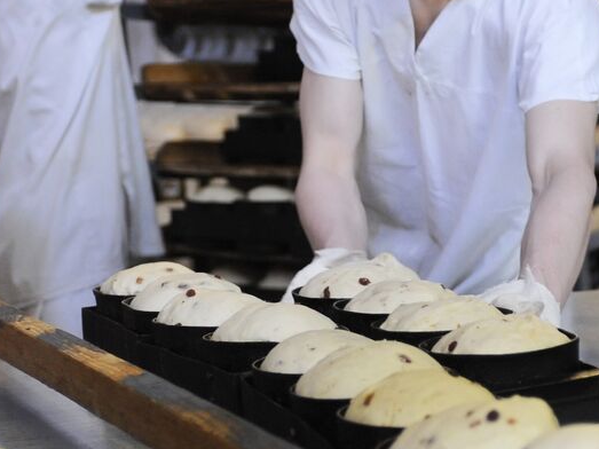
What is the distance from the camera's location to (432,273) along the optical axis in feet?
8.96

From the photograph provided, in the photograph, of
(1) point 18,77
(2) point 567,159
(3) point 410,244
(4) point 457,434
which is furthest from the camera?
(1) point 18,77

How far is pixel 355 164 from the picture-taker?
110 inches

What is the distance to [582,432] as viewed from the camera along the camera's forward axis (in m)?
1.28

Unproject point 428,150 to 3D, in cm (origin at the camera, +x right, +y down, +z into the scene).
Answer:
(22, -13, 265)

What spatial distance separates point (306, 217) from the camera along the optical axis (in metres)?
2.55

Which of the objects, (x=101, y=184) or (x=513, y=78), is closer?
(x=513, y=78)

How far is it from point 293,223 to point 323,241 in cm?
140

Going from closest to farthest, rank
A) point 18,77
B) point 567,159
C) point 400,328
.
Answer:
point 400,328 < point 567,159 < point 18,77

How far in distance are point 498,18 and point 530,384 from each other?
1.01m

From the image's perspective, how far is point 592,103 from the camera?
2.41 meters

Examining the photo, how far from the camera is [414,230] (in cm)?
279

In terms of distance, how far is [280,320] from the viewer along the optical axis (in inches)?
72.7

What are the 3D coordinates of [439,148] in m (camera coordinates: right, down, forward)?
(0.24, -0.13, 2.65)

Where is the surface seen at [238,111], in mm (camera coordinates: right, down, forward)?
(-174, -322, 4370)

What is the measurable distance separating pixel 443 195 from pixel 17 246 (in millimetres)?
1512

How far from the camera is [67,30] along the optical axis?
372 cm

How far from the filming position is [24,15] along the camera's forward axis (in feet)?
12.2

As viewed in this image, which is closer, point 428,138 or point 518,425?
point 518,425

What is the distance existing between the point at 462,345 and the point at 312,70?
3.55ft

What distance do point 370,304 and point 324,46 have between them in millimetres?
759

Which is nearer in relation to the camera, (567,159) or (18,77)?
(567,159)

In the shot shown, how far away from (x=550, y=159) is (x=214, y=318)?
2.21ft
